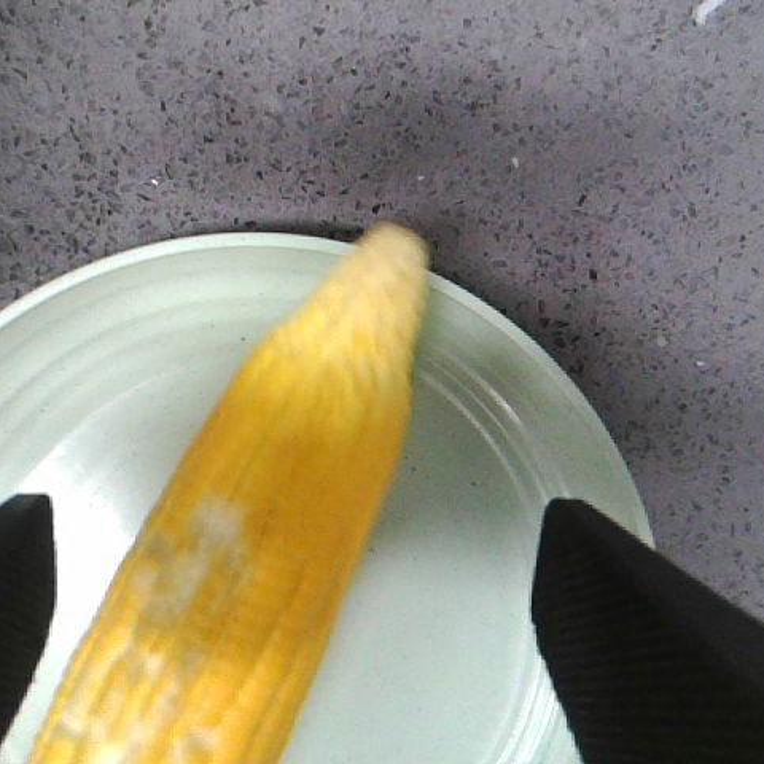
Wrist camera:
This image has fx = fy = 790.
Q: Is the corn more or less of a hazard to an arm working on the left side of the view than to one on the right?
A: More
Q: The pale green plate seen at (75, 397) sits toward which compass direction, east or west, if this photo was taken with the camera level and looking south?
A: East
